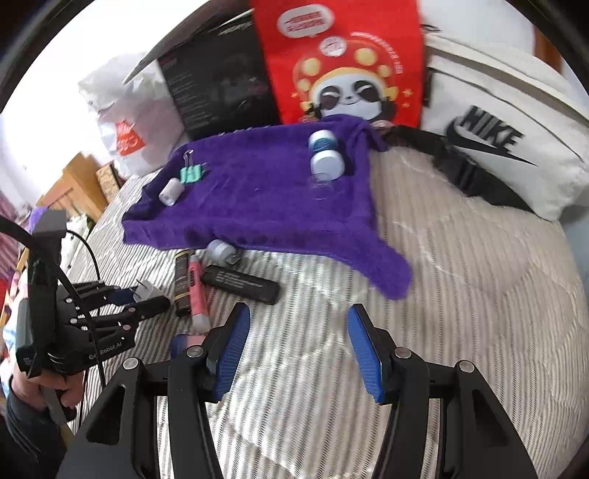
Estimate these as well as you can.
Operator: Tell me the distance from the viewpoint to the spot at pixel (346,143). [inches]
Robot: approximately 11.2 inches
Operator: Could you estimate how far the spot at pixel (338,356) is from the camera? [inches]
Robot: approximately 6.1 inches
Operator: Straight-line distance, the spot at pixel (346,143) to the spot at pixel (457,259)? [inches]
Robot: approximately 8.2 inches
Operator: Which is closest to the camera between the spot at pixel (422,326) and the spot at pixel (457,259)?
Robot: the spot at pixel (422,326)
Operator: Can you measure the spot at pixel (335,420) to the spot at pixel (172,369)? [inches]
Robot: approximately 4.9 inches
Operator: Now find how far the spot at pixel (245,348) is from the spot at pixel (422,326). [inches]
Robot: approximately 5.7 inches
Operator: Tell me the distance between the camera and the spot at pixel (245,348). [inches]
Robot: approximately 6.7 inches
Operator: Find the depth of the spot at pixel (172,369). [inches]
Robot: approximately 2.4 inches
